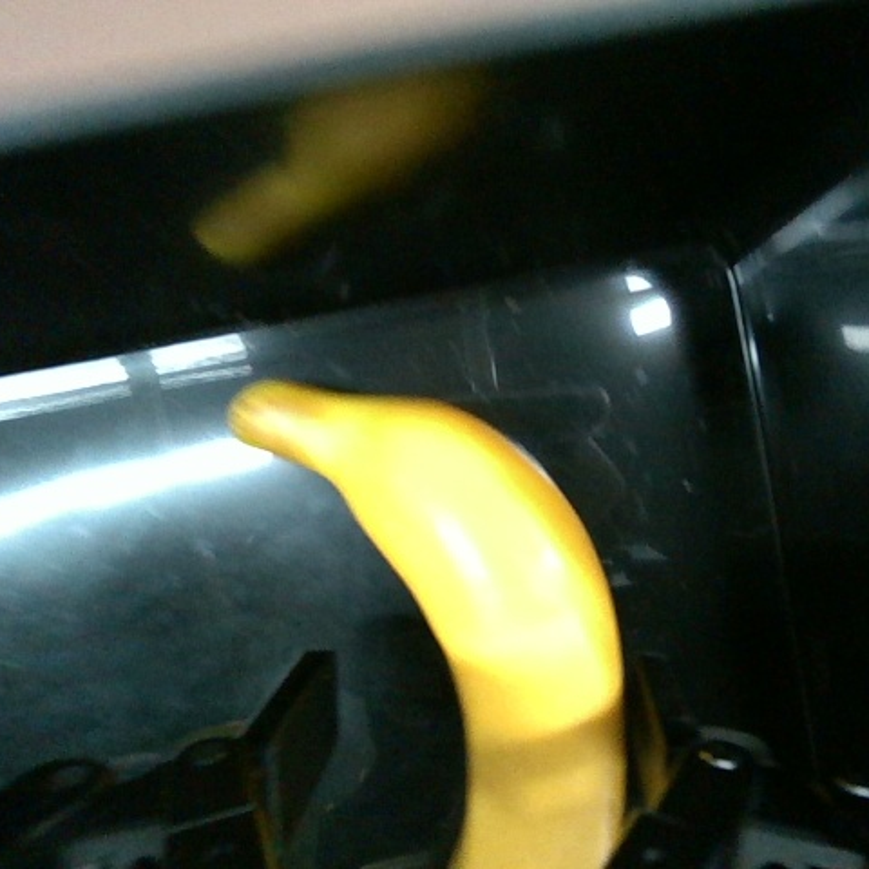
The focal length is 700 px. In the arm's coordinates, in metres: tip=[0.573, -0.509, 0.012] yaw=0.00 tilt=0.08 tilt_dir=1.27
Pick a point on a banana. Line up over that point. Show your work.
Banana: pixel (506, 580)
Going straight down, the gripper lands at: (483, 707)
Offset right in the picture ≈ 0.006 m
Offset up in the picture ≈ 0.036 m
Picture right, in the arm's axes = (cos(yaw), sin(yaw)) = (cos(0.00), sin(0.00)) = (1.000, 0.000)
Picture up, in the arm's axes = (-sin(yaw), cos(yaw)) = (0.000, 1.000)
Move = offset right × picture right + offset up × picture up = 0.006 × (1.000, 0.000) + 0.036 × (0.000, 1.000) = (0.006, 0.036) m
New position = tip + move = (0.573, -0.509) + (0.006, 0.036) = (0.579, -0.473) m
Distance to move = √(0.006² + 0.036²) = 0.036 m
Lined up before moving (within 0.02 m)? 0.036 ≥ 0.02, so no
